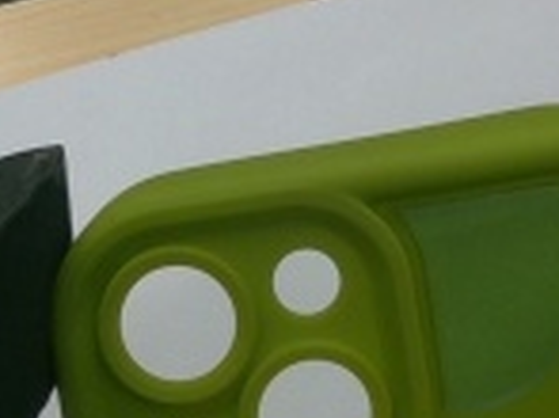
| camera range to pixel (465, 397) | 9.0 cm |
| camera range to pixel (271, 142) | 36.8 cm |
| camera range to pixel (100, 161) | 35.6 cm |
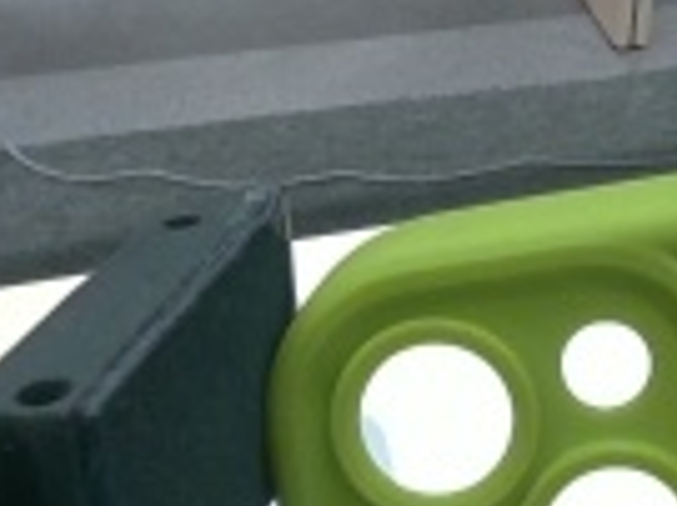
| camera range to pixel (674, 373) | 8.5 cm |
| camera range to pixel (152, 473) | 7.7 cm |
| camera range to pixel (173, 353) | 8.0 cm |
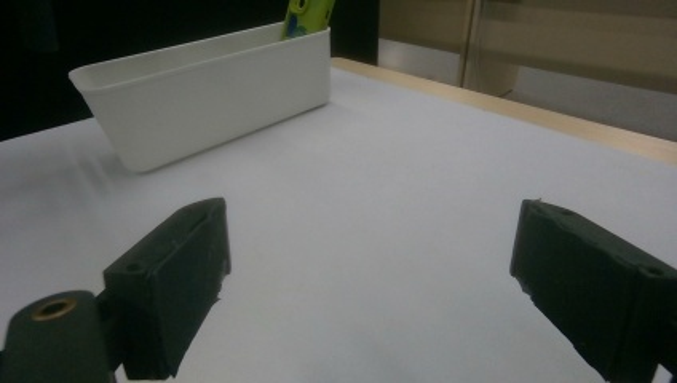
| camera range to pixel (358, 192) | 31.2 cm |
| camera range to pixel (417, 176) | 32.6 cm |
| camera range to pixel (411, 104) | 45.8 cm |
